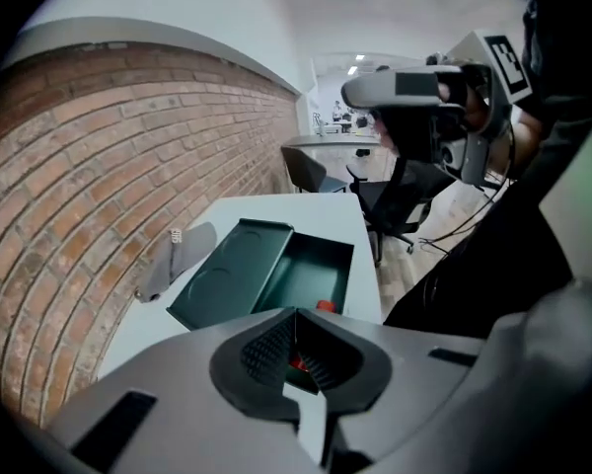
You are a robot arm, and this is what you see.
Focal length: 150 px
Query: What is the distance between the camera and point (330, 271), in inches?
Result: 11.1 inches
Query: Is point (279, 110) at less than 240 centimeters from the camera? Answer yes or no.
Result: yes
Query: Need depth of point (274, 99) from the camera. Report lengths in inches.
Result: 47.4 inches
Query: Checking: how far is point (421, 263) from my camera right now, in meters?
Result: 1.069 meters
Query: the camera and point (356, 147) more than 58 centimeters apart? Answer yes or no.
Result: yes
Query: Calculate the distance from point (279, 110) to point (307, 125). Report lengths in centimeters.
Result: 120.5 centimeters
